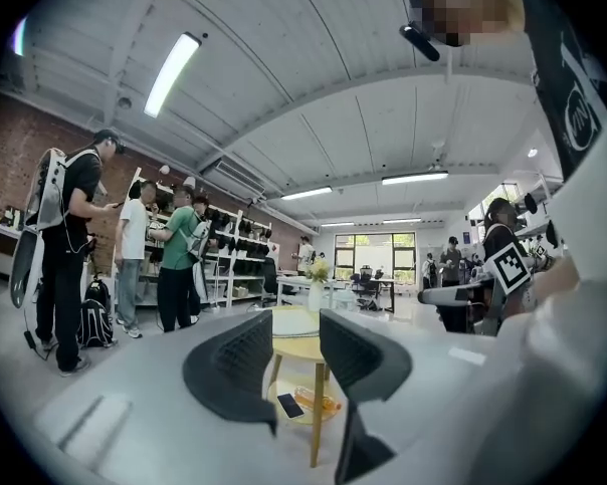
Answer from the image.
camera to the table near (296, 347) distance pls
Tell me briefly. The range from the camera to the table near (296, 347) is 435 mm.
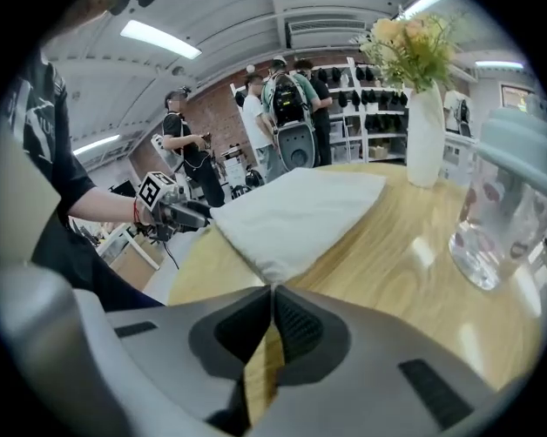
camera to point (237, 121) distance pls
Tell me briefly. The range from the camera to point (237, 121) is 2496 mm.
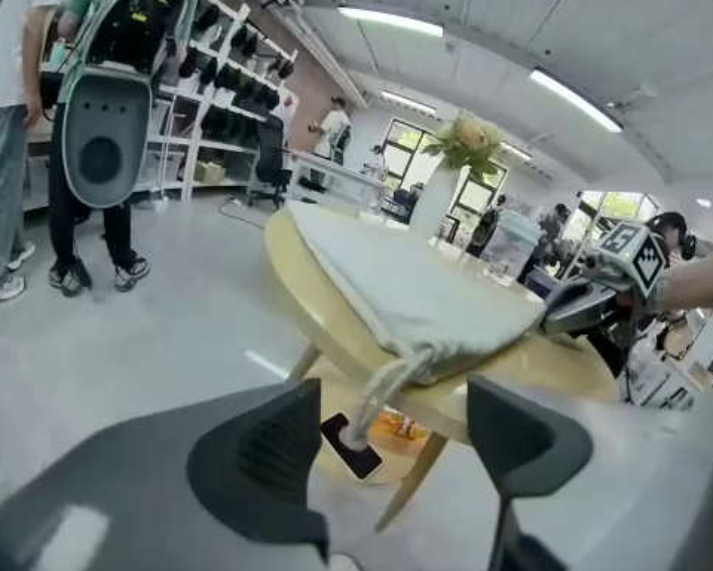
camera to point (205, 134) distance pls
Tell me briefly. The range from the camera to point (205, 134) is 1938 mm.
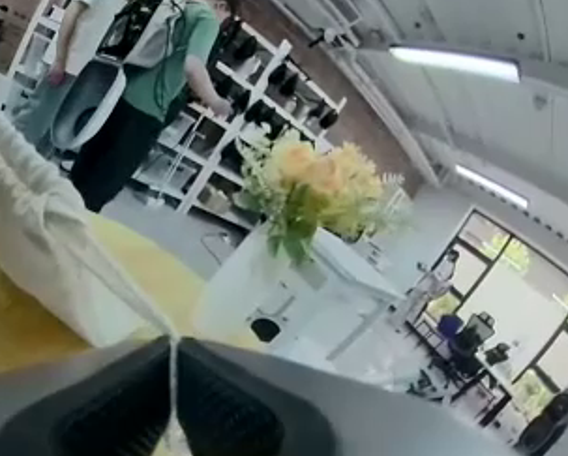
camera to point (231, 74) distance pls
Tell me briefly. The range from the camera to point (231, 74) is 2361 mm.
